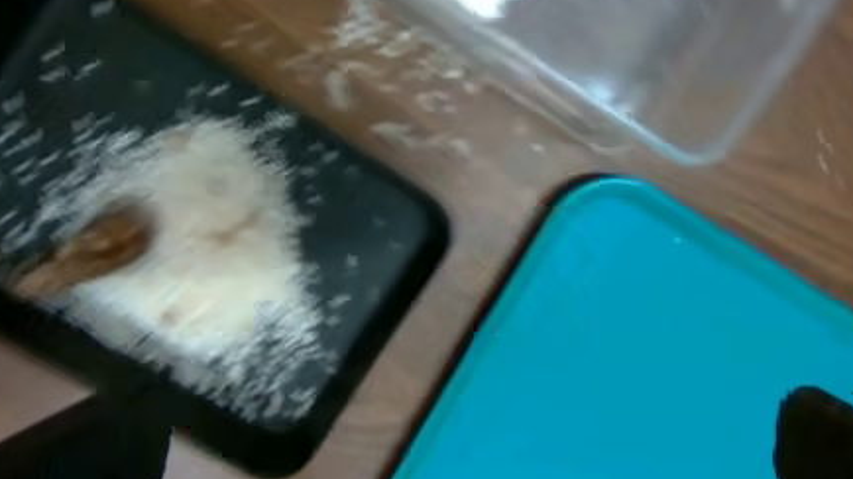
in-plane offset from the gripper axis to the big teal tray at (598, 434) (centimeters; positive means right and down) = [7.8, 25.7]
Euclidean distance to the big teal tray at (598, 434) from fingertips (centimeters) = 35.5
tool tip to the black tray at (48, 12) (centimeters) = 36.6
